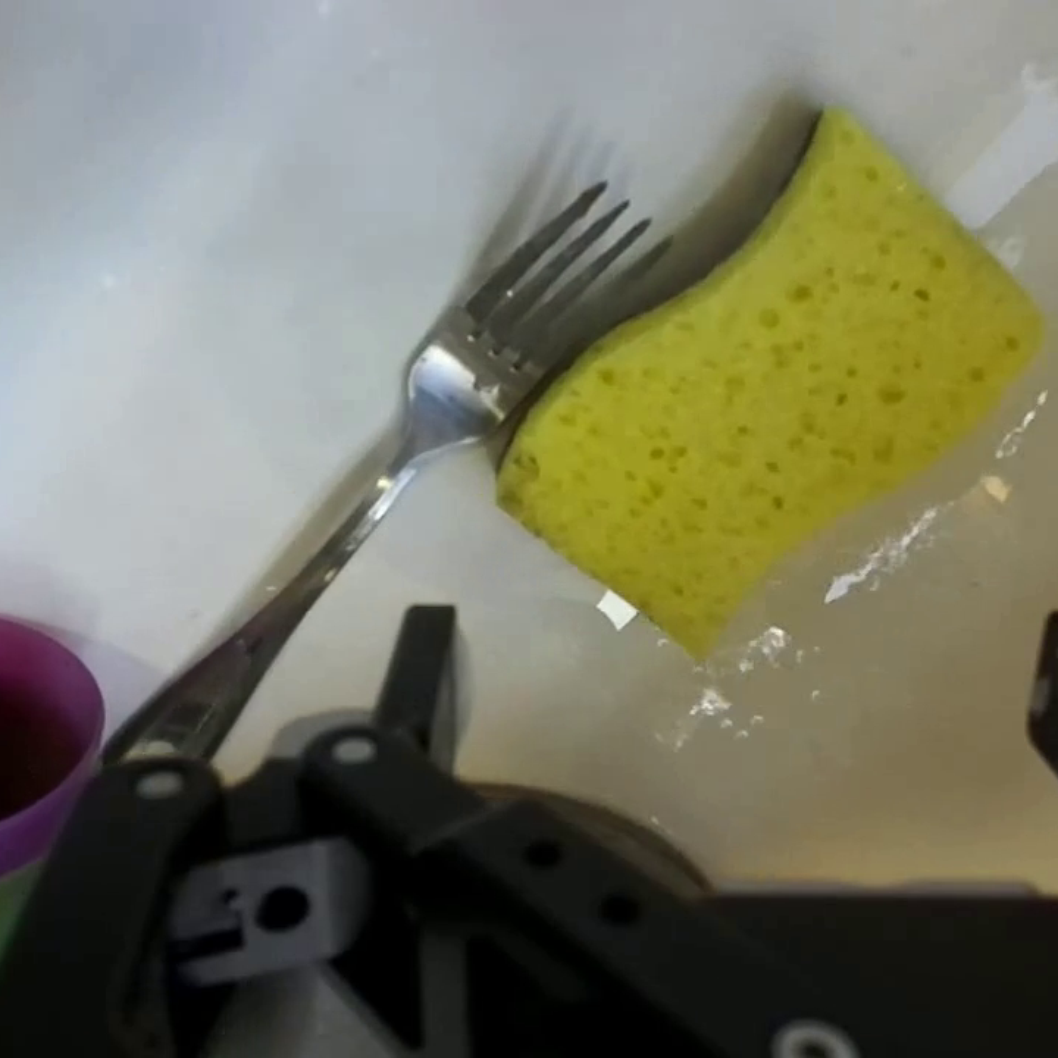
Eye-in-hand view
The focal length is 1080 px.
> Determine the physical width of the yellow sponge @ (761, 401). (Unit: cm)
6.8cm
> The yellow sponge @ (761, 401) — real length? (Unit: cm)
11.4cm
